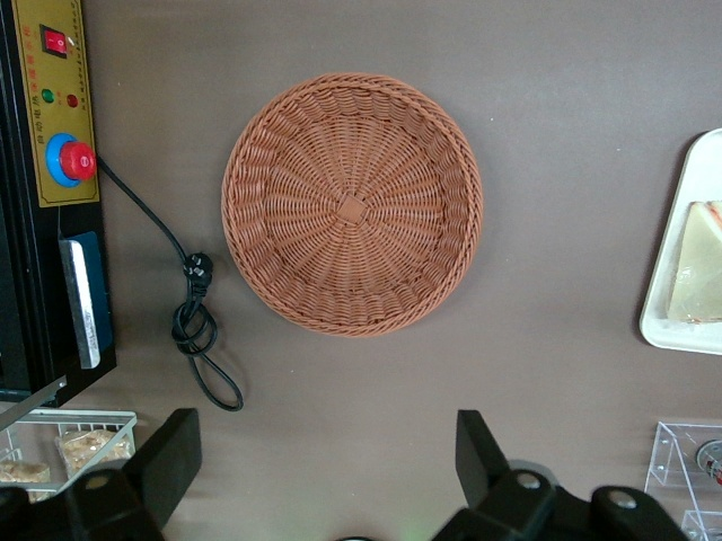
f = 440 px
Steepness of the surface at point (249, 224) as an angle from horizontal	59 deg
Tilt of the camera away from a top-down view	14 deg
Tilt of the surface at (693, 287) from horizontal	6 deg
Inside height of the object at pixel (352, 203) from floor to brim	45 mm
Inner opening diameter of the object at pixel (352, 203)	273 mm
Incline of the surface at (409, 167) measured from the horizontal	1 deg
